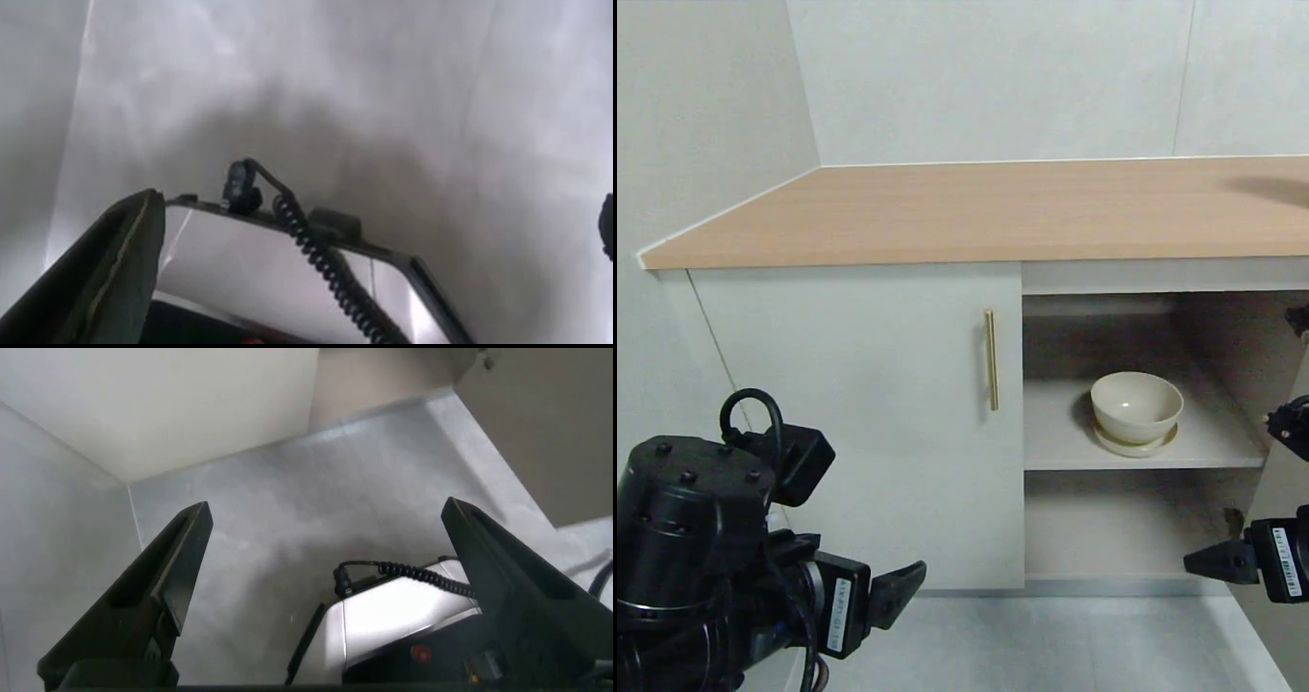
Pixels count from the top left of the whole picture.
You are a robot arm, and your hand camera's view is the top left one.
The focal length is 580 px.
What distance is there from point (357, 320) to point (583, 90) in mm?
402

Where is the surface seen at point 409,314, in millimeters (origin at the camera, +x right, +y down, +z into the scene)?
(86, 120, 470)

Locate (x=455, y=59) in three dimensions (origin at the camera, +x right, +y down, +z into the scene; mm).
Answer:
(183, -137, 707)

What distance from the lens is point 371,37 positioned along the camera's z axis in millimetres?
741

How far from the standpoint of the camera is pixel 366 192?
73.8 centimetres

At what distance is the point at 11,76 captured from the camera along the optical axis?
796 millimetres

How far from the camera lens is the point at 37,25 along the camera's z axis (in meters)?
0.819

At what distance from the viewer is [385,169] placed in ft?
2.396

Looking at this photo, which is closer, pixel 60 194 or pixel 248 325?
pixel 248 325

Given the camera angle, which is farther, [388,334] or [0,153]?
[0,153]

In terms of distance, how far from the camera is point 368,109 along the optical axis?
739 mm

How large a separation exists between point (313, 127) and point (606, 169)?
0.360m

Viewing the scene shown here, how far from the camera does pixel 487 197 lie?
0.688m

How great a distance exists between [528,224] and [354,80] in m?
0.281

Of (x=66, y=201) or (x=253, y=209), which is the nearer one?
(x=253, y=209)

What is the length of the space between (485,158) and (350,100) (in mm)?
186

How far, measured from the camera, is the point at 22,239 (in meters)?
0.863

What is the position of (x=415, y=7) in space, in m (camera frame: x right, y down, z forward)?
(0.135, -0.202, 0.725)

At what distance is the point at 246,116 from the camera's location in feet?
2.604

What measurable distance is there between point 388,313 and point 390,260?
45mm

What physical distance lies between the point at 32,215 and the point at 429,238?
57.6 cm
